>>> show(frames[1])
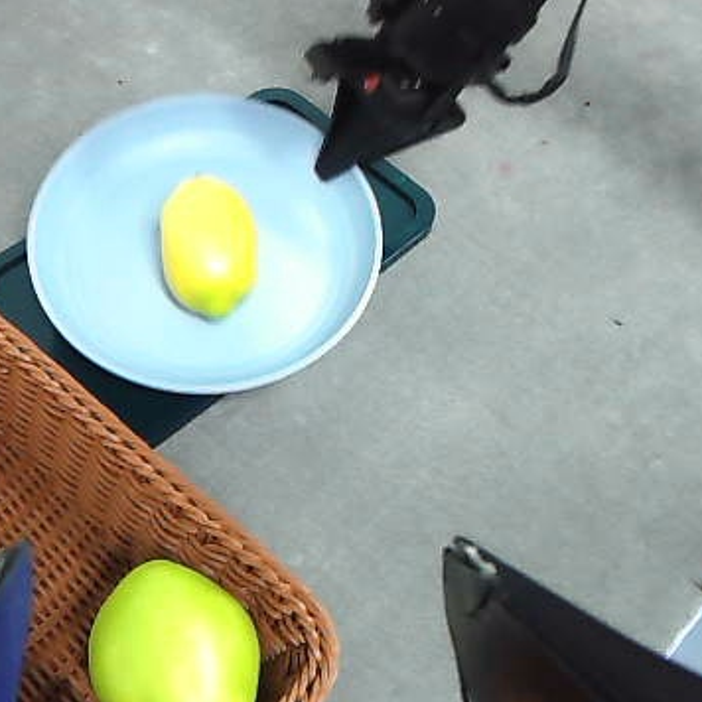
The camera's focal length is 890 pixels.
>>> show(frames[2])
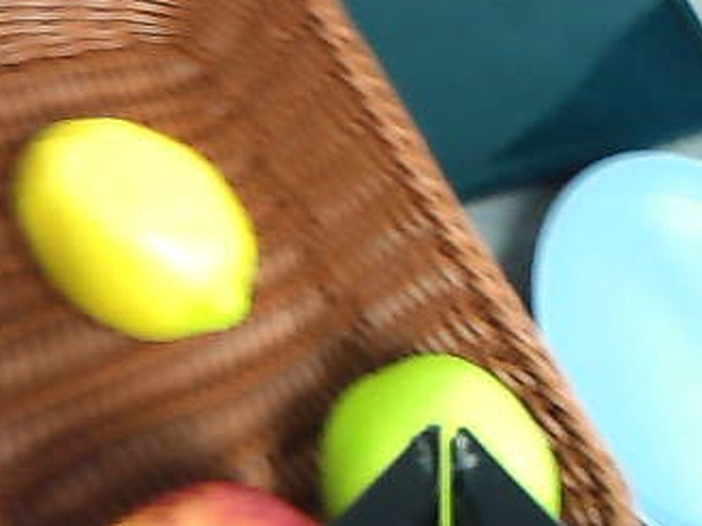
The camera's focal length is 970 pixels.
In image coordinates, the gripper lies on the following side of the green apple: left.
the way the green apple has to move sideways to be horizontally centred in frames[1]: right.
